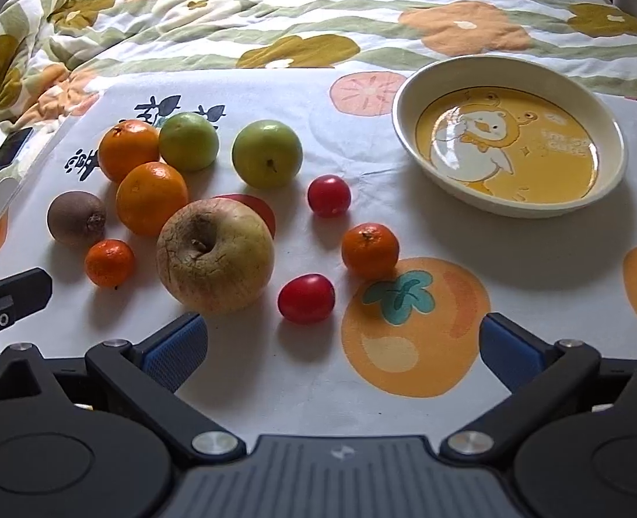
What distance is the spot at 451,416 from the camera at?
Roughly 8.8in.
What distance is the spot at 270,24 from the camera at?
Roughly 35.8in.
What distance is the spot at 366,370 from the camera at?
Roughly 9.7in.
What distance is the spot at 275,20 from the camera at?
Roughly 36.0in.
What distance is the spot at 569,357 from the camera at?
Roughly 3.2in.
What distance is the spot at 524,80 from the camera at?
Roughly 13.9in.
